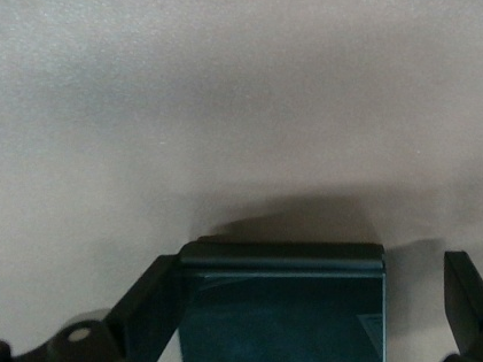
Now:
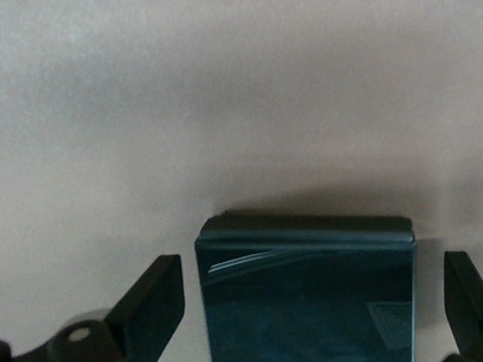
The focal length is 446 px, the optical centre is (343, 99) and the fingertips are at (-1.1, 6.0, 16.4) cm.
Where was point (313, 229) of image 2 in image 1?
[288, 253]
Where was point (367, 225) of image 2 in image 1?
[338, 252]
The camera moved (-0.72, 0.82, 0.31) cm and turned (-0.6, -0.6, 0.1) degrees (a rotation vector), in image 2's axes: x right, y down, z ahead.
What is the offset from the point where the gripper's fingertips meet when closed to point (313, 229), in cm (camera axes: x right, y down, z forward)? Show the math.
In image 1: (288, 253)
Lens distortion: small
Corrected for the turn = (288, 253) rotated by (0.6, 0.6, -0.1) degrees = (293, 248)
Parallax in x = 293 - 313 = -20 px
Pixels from centre = 293 - 343 = -50 px
Depth = (focal length × move right - pixels from centre × move ahead) / parallax = (446 × (-0.72) - (-50) × 0.31) / (-20) = (-321.12 - (-15.5)) / (-20) = -305.62 / (-20) = 15.3 cm
Right of the camera = (x - centre x) × depth / focal length = (313 - 343) × 15.3 / 446 = -1.0 cm
Down from the camera = (y - centre y) × depth / focal length = (229 - 99) × 15.3 / 446 = 4.5 cm
Offset = (right, down, depth) - fingertips = (-1.0, 4.5, 15.3) - (-1.1, 6.0, 16.4) = (0.1, -1.5, -1.1) cm
Between the fingers? maybe
